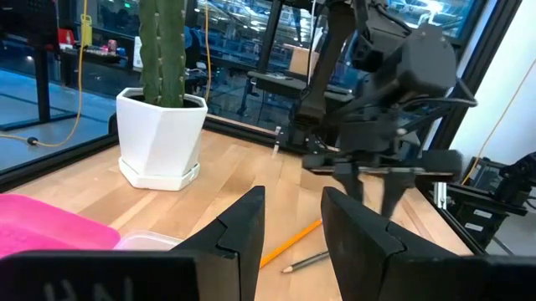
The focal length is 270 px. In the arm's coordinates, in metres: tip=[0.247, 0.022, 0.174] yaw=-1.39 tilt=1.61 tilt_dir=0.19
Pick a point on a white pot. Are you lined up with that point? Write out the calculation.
White pot: at (159, 130)
Where the gripper would land if lowered vertically: below the picture
Gap right in the picture ≈ -0.155 m
Gap up in the picture ≈ 0.277 m
Picture right, in the arm's axes = (cos(yaw), sin(yaw)) = (cos(-1.39), sin(-1.39)) = (0.180, -0.984)
Picture up, in the arm's axes = (-sin(yaw), cos(yaw)) = (0.984, 0.180)
Move = gap right × picture right + gap up × picture up = -0.155 × (0.180, -0.984) + 0.277 × (0.984, 0.180) = (0.245, 0.202) m
New position = tip + move = (0.247, 0.022) + (0.245, 0.202) = (0.492, 0.224) m
Distance to move = √(0.245² + 0.202²) = 0.318 m
Lined up (within 0.02 m)? 0.318 ≥ 0.02, so no
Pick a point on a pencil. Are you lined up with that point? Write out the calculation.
Pencil: at (311, 227)
Where the gripper would land if lowered vertically: below the picture
Gap right in the picture ≈ 0.102 m
Gap up in the picture ≈ 0.279 m
Picture right, in the arm's axes = (cos(yaw), sin(yaw)) = (cos(-1.39), sin(-1.39)) = (0.180, -0.984)
Picture up, in the arm's axes = (-sin(yaw), cos(yaw)) = (0.984, 0.180)
Move = gap right × picture right + gap up × picture up = 0.102 × (0.180, -0.984) + 0.279 × (0.984, 0.180) = (0.293, -0.050) m
New position = tip + move = (0.247, 0.022) + (0.293, -0.050) = (0.540, -0.028) m
Distance to move = √(0.293² + (-0.050)²) = 0.297 m
Lined up (within 0.02 m)? 0.297 ≥ 0.02, so no
